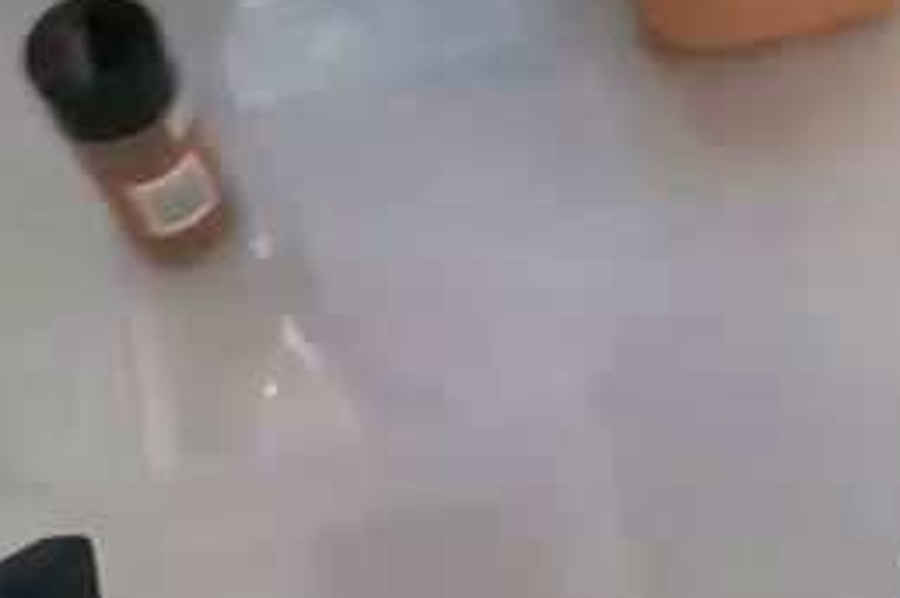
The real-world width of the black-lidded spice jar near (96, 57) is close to 39 mm.
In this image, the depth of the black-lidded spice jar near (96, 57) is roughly 352 mm.
